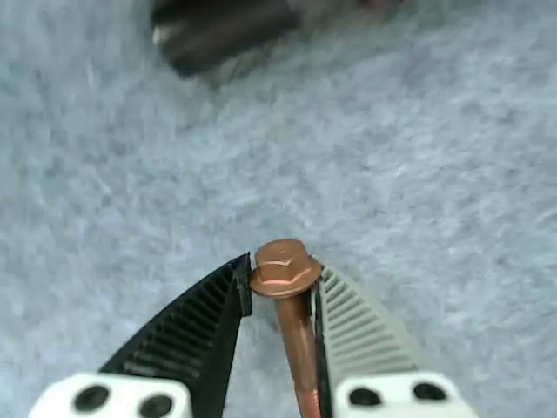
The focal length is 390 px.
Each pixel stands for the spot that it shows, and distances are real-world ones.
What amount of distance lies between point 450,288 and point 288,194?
6.5cm

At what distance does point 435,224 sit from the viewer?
4.92 inches

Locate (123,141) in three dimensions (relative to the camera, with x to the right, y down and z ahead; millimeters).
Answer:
(-43, -18, 115)

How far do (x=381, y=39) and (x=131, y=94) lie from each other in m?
0.068

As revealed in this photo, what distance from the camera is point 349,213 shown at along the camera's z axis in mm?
124

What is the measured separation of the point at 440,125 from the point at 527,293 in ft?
0.229

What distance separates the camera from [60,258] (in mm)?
132

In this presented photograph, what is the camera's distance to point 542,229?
12.6 centimetres

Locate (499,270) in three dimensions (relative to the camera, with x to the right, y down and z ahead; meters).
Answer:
(0.075, 0.022, 0.132)

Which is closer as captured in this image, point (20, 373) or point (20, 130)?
point (20, 130)

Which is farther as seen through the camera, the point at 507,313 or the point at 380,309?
the point at 507,313

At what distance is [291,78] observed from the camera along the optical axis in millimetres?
107

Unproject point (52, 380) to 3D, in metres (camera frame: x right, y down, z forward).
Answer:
(-0.086, 0.069, 0.155)

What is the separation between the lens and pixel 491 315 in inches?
5.48

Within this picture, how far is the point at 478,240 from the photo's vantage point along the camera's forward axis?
0.128 metres

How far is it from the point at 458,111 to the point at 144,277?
4.34 inches

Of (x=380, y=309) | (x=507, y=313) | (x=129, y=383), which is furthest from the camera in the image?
(x=507, y=313)

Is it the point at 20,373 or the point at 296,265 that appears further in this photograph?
the point at 20,373

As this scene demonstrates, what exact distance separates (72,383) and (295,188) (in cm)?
7.5

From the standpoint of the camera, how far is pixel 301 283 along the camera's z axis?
11.1cm

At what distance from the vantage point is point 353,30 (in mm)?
102

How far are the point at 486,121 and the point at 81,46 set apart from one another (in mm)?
112

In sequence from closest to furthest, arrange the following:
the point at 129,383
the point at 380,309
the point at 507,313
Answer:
the point at 129,383 < the point at 380,309 < the point at 507,313
